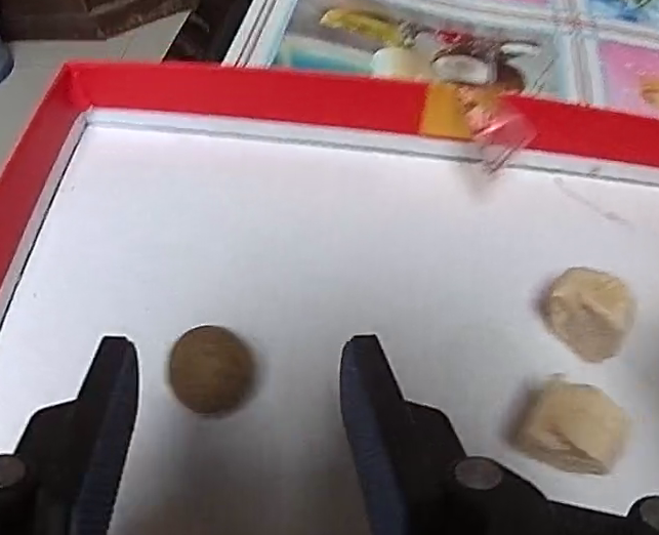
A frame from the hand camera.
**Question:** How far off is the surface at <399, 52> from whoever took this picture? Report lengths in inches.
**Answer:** Seen from the camera, the surface at <399, 52> lies at a depth of 10.2 in.

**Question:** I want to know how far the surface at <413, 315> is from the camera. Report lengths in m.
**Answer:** The surface at <413, 315> appears at a camera distance of 0.184 m.

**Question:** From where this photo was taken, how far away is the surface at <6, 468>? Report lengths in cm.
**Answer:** The surface at <6, 468> lies at roughly 7.5 cm from the camera.

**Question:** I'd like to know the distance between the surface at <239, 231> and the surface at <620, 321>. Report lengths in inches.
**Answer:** The segment joining the surface at <239, 231> and the surface at <620, 321> has a length of 4.6 in.

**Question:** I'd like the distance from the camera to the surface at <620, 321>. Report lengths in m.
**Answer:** The surface at <620, 321> is at a depth of 0.160 m.

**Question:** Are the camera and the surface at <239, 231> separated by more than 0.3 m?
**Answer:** no

